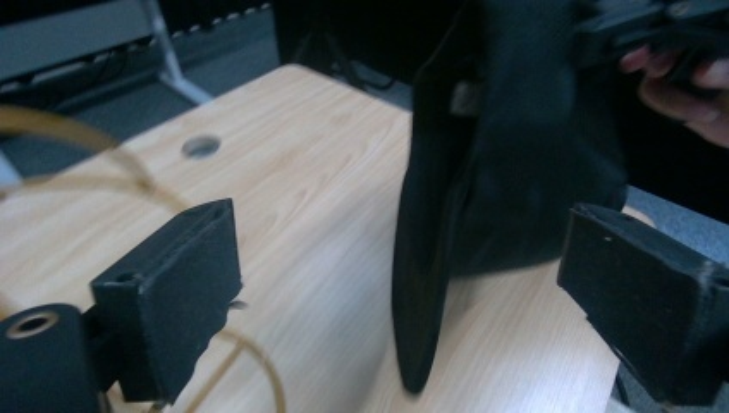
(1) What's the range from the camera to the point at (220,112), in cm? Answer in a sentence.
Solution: The camera is separated from the point at (220,112) by 55.6 cm.
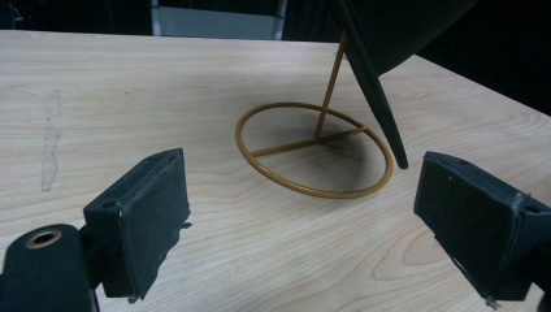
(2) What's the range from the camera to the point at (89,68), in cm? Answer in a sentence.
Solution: The camera is separated from the point at (89,68) by 33.5 cm.
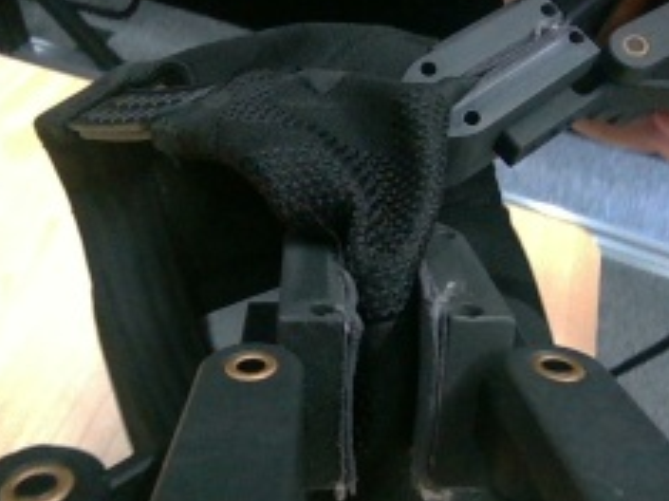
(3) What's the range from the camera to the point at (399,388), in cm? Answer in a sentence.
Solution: The camera is separated from the point at (399,388) by 9.1 cm.
